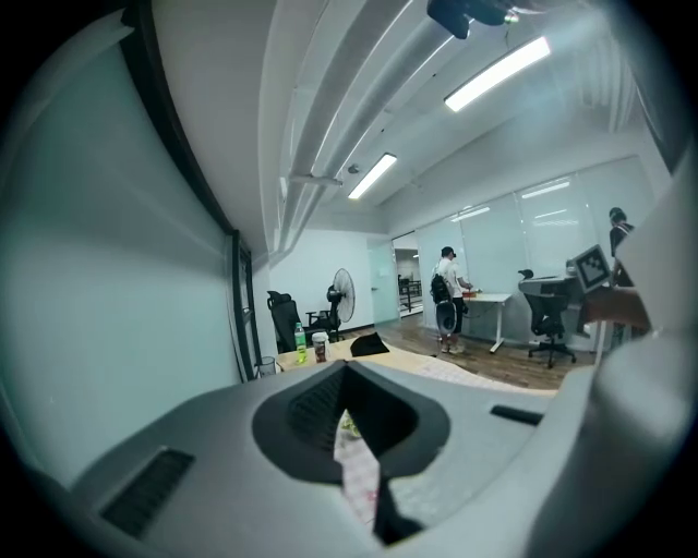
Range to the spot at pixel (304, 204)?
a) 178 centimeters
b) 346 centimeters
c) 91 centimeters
b) 346 centimeters
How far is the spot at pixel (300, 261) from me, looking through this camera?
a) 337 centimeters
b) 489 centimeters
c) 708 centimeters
a) 337 centimeters
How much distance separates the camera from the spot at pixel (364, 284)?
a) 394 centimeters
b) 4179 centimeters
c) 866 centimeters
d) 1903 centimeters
a) 394 centimeters
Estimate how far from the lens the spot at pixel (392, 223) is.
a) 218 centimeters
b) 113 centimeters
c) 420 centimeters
c) 420 centimeters
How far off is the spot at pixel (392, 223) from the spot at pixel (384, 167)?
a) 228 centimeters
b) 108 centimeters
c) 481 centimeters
a) 228 centimeters
